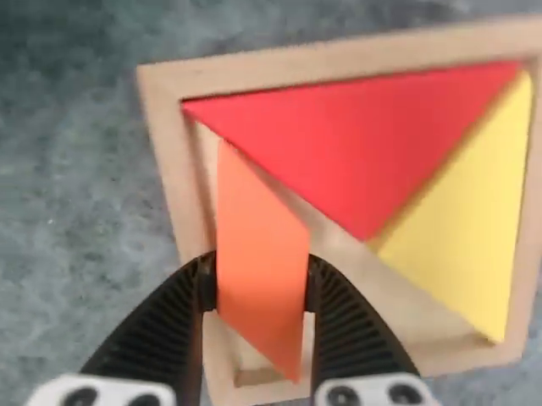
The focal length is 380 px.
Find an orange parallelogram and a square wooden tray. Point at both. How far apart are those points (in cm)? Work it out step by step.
Orange parallelogram: at (253, 227), depth ≈ 10.9 cm
Square wooden tray: at (163, 143), depth ≈ 10.4 cm
Gap across the image ≈ 3.4 cm
Depth gap = 10.9 − 10.4 = 0.5 cm
Straight-line distance = √(gap across the image² + depth gap²) = √(3.4² + 0.5²) = 3.4 cm
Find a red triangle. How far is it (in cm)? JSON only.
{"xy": [355, 143], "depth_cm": 10.9}
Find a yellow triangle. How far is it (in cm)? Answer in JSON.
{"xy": [458, 227], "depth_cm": 12.3}
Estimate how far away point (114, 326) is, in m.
0.13
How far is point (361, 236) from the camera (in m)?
0.12
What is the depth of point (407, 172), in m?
0.11
